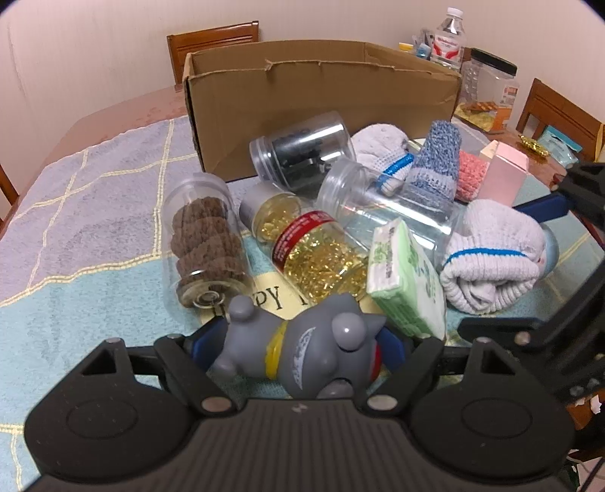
> Let me know the depth of the surface at [453, 163]. Use mm.
188
> Which lies at the greater depth: the open cardboard box @ [321, 98] or the grey toy animal @ [303, 352]?
open cardboard box
> Is the surface at [255, 390] located more distant from the camera compared to the surface at [258, 195]?
no
> how far away is the surface at [266, 281] from the camera in this shot
Use mm.
178
> closest to cam between the surface at [337, 323] and the surface at [224, 154]?
surface at [337, 323]
> what's the real distance the grey toy animal @ [303, 352] to the open cardboard box @ [321, 98]
Use mm.
203
